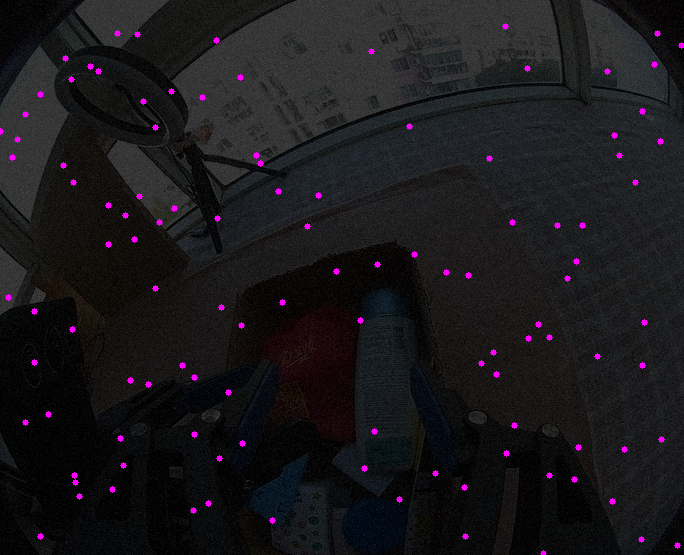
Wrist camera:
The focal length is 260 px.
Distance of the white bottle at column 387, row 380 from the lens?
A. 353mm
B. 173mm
B

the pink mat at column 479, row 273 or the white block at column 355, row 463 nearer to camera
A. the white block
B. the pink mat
A

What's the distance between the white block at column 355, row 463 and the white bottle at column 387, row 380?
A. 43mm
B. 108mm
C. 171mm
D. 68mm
D

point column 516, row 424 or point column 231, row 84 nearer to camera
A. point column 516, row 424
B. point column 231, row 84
A

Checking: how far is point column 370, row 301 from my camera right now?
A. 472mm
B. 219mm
B

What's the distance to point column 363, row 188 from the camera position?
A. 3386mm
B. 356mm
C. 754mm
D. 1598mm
B

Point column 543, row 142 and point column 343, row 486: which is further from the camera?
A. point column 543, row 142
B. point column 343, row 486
A

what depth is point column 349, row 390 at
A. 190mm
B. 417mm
A

